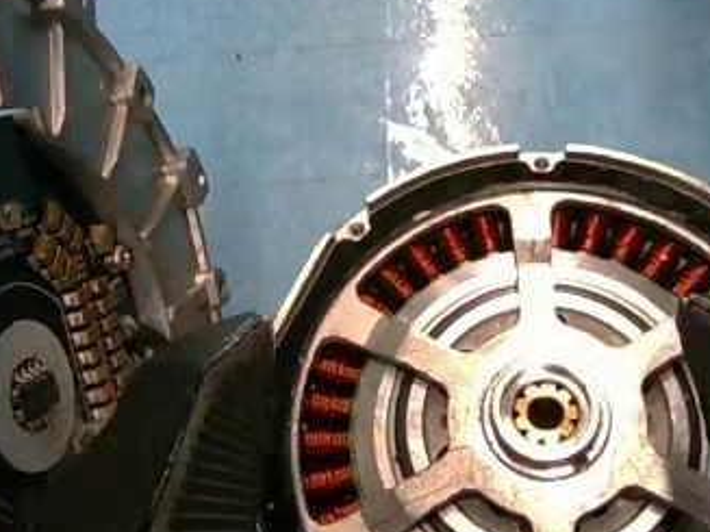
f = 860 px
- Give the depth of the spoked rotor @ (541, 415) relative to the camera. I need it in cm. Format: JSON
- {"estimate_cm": 11.9}
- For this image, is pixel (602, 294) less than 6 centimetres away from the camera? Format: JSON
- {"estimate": false}
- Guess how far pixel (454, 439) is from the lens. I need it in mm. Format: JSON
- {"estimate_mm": 119}
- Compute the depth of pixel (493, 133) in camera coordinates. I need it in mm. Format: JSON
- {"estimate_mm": 186}
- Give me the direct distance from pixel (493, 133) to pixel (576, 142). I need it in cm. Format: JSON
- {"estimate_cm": 1.8}
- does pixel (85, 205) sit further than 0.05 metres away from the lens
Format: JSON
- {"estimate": true}
